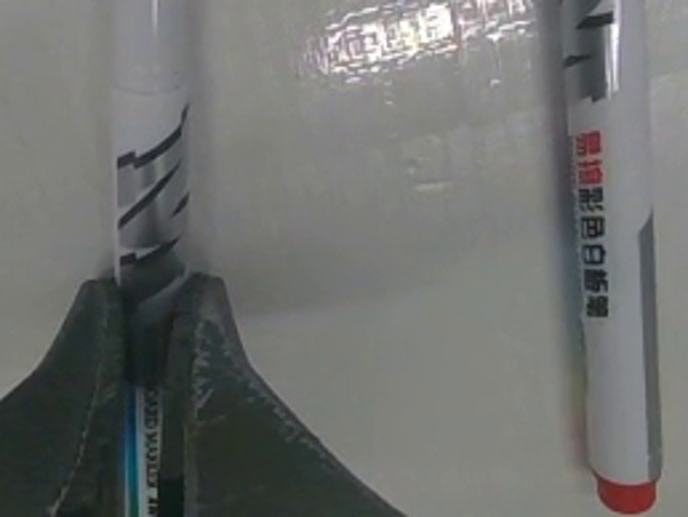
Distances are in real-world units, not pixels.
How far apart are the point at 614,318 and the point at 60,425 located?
0.088 metres

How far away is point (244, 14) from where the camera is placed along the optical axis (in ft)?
0.414

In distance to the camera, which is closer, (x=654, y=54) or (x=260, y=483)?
(x=260, y=483)

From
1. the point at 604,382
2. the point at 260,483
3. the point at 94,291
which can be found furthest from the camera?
the point at 604,382

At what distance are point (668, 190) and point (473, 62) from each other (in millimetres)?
36

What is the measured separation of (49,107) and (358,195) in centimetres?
4.3

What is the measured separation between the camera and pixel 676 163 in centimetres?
14.8

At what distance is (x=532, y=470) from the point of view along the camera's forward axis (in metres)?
0.175

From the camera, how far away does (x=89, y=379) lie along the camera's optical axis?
10.3cm

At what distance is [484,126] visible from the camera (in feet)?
0.459

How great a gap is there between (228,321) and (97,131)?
0.030 metres

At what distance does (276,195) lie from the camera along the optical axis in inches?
5.54

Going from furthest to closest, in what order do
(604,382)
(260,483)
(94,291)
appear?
(604,382) → (94,291) → (260,483)

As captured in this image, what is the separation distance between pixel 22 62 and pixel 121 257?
0.028 metres

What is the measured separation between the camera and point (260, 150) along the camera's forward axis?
0.448ft

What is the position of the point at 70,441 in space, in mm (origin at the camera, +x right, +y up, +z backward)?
(-23, -15, -87)

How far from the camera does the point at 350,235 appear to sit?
0.478 ft

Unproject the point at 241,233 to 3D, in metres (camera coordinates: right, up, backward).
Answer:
(-0.014, 0.004, -0.143)

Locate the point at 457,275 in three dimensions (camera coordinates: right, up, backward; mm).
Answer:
(16, -2, -152)

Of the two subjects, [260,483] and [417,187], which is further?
[417,187]

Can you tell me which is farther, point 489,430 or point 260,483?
point 489,430

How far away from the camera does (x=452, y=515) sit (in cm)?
17.9

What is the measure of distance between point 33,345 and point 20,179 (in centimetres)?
2.7
